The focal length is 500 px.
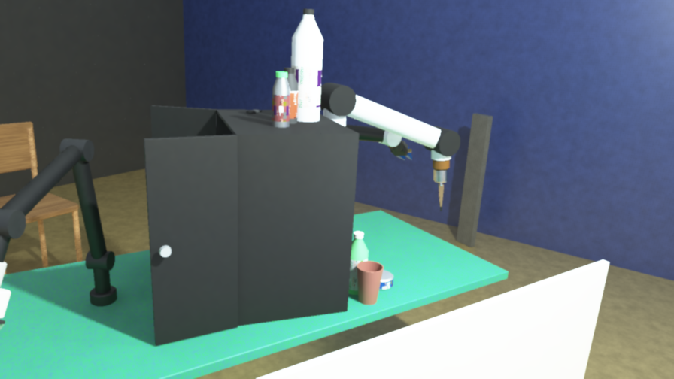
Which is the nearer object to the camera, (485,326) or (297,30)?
(485,326)

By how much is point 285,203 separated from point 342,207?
16.1 centimetres

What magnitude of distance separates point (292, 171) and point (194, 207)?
0.259 m

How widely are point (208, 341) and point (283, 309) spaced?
0.218 m

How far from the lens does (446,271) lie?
1.762 metres

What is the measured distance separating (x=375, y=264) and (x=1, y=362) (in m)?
0.984

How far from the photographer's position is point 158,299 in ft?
4.006

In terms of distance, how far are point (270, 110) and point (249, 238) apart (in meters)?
0.511

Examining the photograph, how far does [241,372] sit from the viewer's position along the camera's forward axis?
2.128 metres

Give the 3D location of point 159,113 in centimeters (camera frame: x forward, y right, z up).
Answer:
(161.2, -56.9, 24.4)

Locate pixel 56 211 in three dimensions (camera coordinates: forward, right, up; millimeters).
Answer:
(2566, -1428, -113)

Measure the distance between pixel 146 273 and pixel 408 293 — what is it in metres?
0.847

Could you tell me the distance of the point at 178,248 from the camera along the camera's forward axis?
121.1 centimetres

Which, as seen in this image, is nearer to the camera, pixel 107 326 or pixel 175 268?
pixel 175 268

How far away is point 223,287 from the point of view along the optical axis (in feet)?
4.258

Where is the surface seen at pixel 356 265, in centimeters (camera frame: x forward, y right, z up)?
(153.8, 5.9, -23.3)

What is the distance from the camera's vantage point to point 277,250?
1.337 meters

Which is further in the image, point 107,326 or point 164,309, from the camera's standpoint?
point 107,326

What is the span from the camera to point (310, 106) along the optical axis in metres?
1.453

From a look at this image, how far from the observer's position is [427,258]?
186.6 cm

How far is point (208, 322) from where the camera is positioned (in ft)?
4.284
